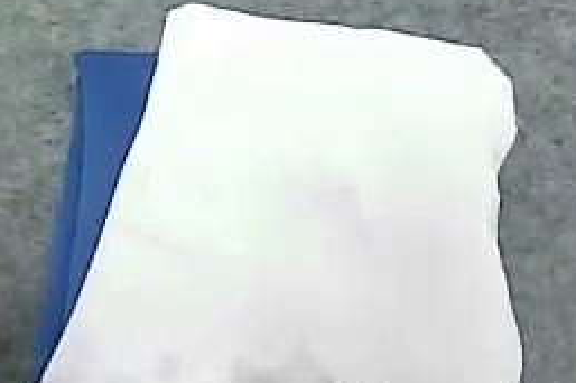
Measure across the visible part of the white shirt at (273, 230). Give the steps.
True size: about 12.0 cm
Opposite edges: (107, 208), (500, 262)
Size in the image = sqrt((500 - 107)^2 + (262 - 208)^2) = 397 px
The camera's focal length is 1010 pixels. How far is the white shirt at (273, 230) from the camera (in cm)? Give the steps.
Depth = focal length * true size / size in the image = 1010 * 12.0 / 397 = 30.5 cm
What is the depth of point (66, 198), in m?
0.323
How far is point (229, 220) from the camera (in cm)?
30.6
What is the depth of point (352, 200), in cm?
31.1
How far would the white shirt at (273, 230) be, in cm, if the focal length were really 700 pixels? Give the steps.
Depth = focal length * true size / size in the image = 700 * 12.0 / 397 = 21.2 cm
